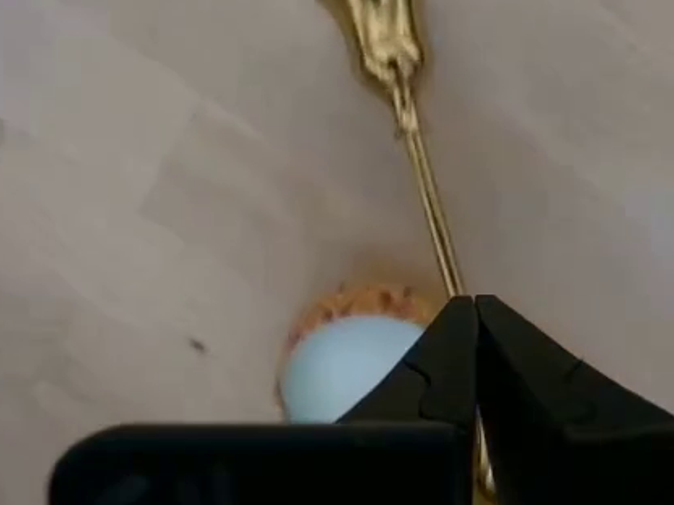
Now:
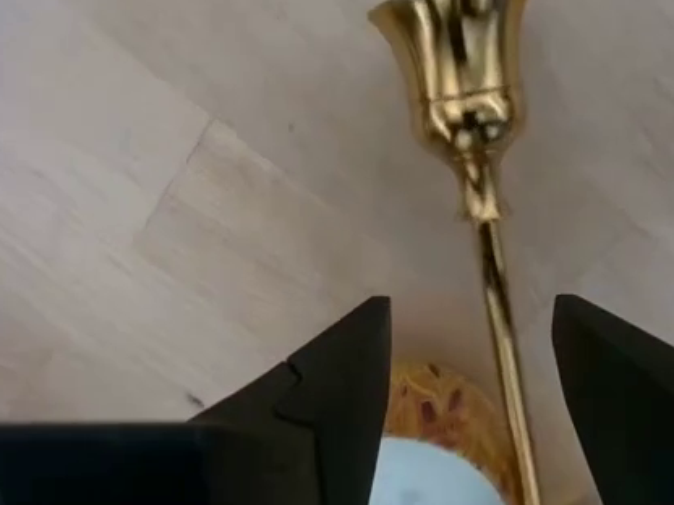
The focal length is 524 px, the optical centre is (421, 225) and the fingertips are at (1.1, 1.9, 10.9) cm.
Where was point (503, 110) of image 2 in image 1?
[415, 53]
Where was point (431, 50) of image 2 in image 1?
[358, 7]
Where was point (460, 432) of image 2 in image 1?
[411, 310]
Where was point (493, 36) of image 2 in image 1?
out of view
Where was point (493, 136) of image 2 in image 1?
[410, 73]
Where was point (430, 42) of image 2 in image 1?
[356, 1]
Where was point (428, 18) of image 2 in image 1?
out of view
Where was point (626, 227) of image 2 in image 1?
[531, 151]
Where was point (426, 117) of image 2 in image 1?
[362, 62]
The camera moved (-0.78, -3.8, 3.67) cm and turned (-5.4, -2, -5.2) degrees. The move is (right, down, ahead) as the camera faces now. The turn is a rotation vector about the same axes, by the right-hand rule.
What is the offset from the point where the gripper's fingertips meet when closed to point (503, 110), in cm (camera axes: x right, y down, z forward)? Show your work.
Same point in image 1: (415, 53)
Lens distortion: small
Without the rotation = (415, 53) rotated by (5.4, 2, 5.2) degrees = (452, -3)
Shift in y = -3 - 110 = -113 px
Pixels from centre = -3 - 225 = -228 px
Depth = (focal length * move down - pixels from centre * move ahead) / shift = (524 * (-3.8) - (-228) * 3.67) / (-113) = (-1991.2 - (-836.76)) / (-113) = -1154.44 / (-113) = 10.2 cm
Right of the camera = (x - centre x) * depth / focal length = (503 - 421) * 10.2 / 524 = 1.6 cm
Down from the camera = (y - centre y) * depth / focal length = (110 - 225) * 10.2 / 524 = -2.2 cm
Offset = (right, down, depth) - fingertips = (1.6, -2.2, 10.2) - (1.1, 1.9, 10.9) = (0.5, -4.1, -0.7) cm
Between the fingers? no
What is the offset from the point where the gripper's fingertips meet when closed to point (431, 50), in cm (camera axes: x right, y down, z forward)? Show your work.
Same point in image 1: (358, 7)
Lens distortion: small
Without the rotation = (358, 7) rotated by (5.4, 2, 5.2) degrees = (397, -57)
Shift in y = -57 - 50 = -107 px
Pixels from centre = -57 - 225 = -282 px
Depth = (focal length * move down - pixels from centre * move ahead) / shift = (524 * (-3.8) - (-282) * 3.67) / (-107) = (-1991.2 - (-1034.94)) / (-107) = -956.26 / (-107) = 8.9 cm
Right of the camera = (x - centre x) * depth / focal length = (431 - 421) * 8.9 / 524 = 0.2 cm
Down from the camera = (y - centre y) * depth / focal length = (50 - 225) * 8.9 / 524 = -3.0 cm
Offset = (right, down, depth) - fingertips = (0.2, -3.0, 8.9) - (1.1, 1.9, 10.9) = (-0.9, -4.9, -2.0) cm
Between the fingers? no
